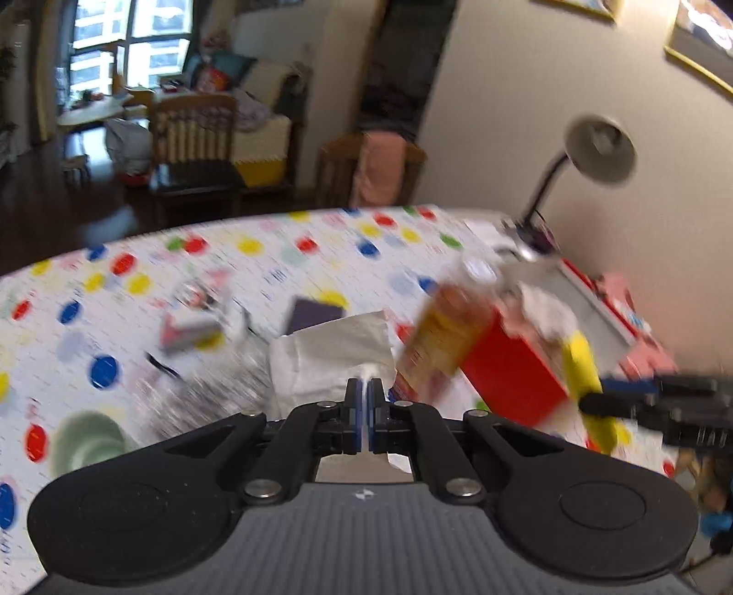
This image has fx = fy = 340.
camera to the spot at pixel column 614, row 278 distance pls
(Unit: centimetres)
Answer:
About 65.6 cm
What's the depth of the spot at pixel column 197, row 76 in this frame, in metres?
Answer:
About 2.767 m
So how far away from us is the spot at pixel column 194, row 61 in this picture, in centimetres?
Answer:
About 281.0 cm
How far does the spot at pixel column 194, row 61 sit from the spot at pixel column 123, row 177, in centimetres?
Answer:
About 216.3 cm
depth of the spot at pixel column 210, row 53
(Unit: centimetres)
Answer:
About 289.1 cm
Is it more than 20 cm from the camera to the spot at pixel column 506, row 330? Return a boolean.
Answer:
True
